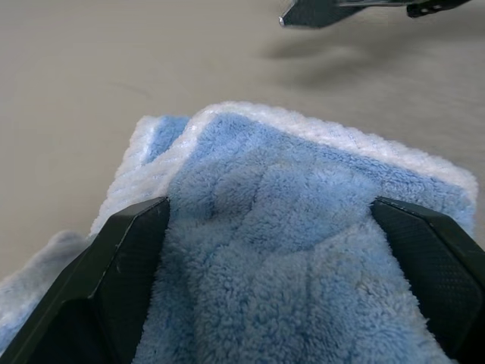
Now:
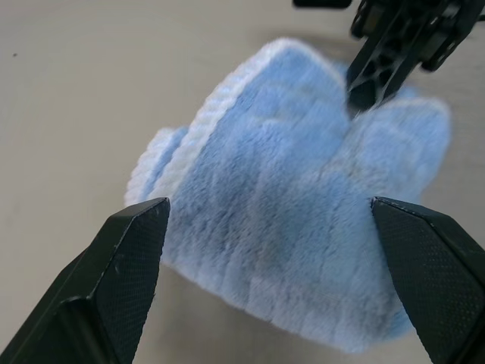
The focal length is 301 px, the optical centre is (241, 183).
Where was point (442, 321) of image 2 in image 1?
on the gripper
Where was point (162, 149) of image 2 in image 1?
moved
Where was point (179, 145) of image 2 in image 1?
moved
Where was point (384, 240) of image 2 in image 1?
on the gripper
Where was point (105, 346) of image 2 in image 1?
on the gripper
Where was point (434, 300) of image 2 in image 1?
on the gripper
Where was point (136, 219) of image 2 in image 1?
on the gripper
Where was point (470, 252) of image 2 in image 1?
on the gripper
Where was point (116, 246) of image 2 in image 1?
on the gripper
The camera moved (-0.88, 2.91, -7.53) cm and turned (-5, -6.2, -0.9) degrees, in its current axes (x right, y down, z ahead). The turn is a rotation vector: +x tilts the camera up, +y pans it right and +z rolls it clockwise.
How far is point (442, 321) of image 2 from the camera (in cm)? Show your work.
Match in image 1: it moves with the camera, so can't triangulate
Depth ≈ 6.8 cm
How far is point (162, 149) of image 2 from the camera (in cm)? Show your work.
Match in image 1: it moved, so can't triangulate
Depth ≈ 12.4 cm
